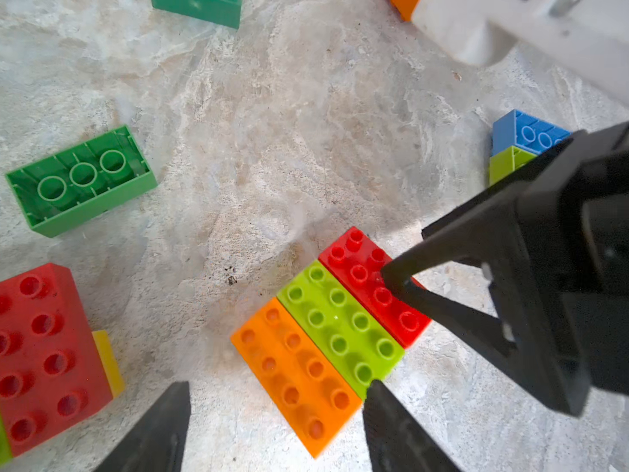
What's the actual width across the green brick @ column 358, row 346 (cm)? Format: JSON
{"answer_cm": 2.9}
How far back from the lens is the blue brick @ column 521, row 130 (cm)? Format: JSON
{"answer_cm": 22.2}
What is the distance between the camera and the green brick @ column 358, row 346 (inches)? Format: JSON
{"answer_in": 5.5}
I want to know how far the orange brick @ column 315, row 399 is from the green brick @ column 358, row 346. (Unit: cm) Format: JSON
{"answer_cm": 3.1}
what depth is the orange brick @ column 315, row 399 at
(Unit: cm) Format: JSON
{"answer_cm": 13.1}
